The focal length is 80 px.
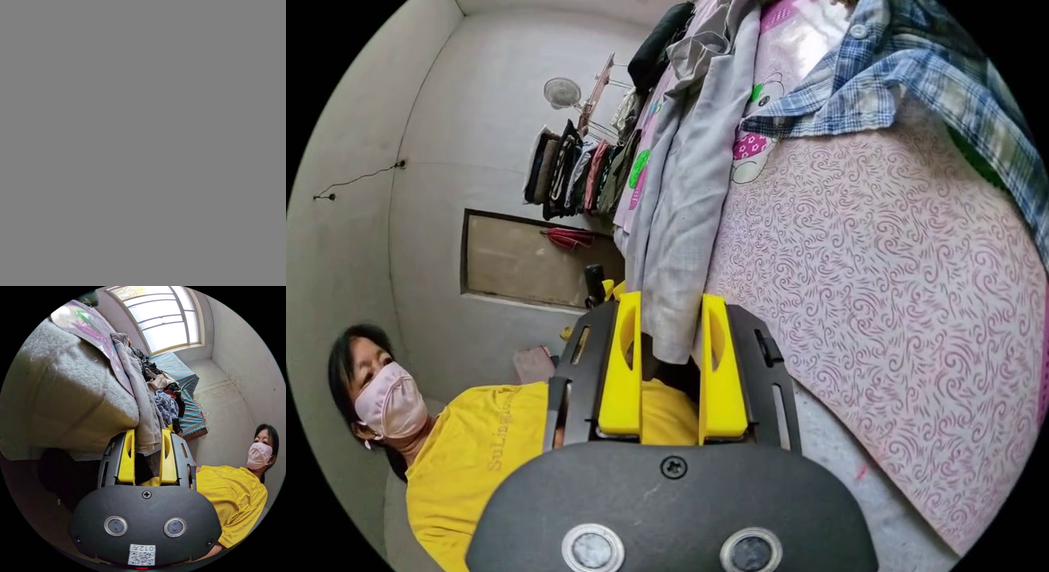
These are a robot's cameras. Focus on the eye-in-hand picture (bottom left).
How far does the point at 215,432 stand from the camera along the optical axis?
1.200 m

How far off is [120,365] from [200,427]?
3.653 feet

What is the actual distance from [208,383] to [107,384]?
2.170 metres

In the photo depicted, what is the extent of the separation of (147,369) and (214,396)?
1.526 m

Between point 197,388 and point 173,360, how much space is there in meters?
0.767

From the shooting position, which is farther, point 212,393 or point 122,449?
point 212,393

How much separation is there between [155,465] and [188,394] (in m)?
1.208

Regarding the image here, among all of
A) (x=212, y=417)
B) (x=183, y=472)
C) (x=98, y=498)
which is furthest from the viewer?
(x=212, y=417)

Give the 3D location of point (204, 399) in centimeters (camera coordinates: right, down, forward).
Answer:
(122.7, -63.8, 136.9)

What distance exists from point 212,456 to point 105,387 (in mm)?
1726

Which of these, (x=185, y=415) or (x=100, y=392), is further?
(x=185, y=415)

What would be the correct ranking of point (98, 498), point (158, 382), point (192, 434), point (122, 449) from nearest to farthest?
1. point (98, 498)
2. point (122, 449)
3. point (158, 382)
4. point (192, 434)

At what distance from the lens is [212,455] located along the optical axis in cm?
115.5

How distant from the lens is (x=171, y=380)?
0.865m

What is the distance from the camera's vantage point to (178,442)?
94mm

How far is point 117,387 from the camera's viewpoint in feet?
0.341

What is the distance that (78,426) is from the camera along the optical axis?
9.7 cm

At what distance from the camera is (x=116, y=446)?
0.090 metres

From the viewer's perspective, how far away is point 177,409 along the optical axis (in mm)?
770

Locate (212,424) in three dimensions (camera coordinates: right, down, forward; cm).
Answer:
(128.1, -13.2, 124.6)

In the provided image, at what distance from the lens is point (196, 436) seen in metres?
0.942

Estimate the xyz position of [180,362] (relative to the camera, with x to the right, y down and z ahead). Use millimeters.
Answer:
(691, -1288, 1158)

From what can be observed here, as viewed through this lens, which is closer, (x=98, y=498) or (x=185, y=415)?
(x=98, y=498)
